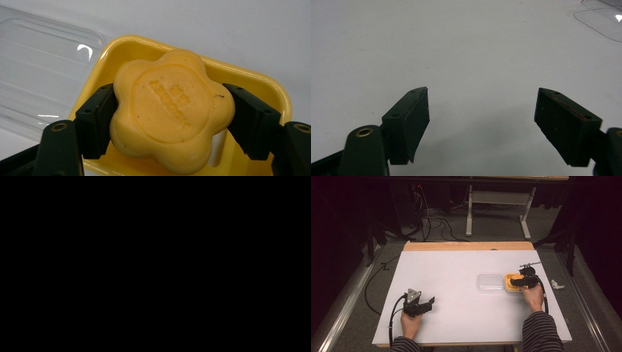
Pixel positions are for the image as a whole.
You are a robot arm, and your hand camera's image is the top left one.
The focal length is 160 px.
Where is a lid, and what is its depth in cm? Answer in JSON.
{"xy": [47, 73], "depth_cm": 14.8}
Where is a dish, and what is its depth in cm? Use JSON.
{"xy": [271, 91], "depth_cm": 10.5}
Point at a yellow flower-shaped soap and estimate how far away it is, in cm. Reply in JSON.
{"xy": [170, 108], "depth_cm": 6.6}
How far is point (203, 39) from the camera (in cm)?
15.5
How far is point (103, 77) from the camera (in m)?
0.112
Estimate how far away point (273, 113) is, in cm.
6.6
